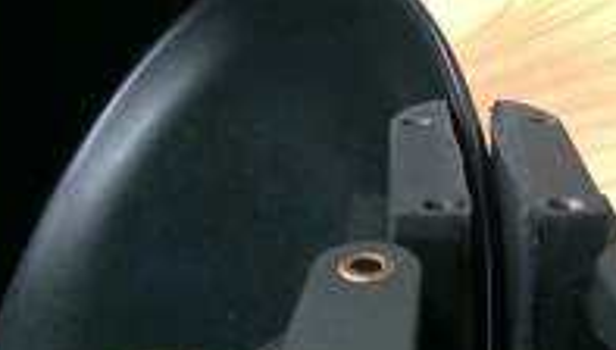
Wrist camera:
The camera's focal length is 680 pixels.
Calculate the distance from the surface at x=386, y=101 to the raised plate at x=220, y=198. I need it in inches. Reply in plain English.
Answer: Just about 2.9 inches.
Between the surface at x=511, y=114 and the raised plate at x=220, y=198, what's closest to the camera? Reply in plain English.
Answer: The surface at x=511, y=114, I think.
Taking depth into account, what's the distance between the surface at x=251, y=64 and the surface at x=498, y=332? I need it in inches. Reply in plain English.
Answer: Estimated: 5.4 inches.
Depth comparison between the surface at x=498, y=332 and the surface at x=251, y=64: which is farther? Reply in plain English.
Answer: The surface at x=251, y=64.
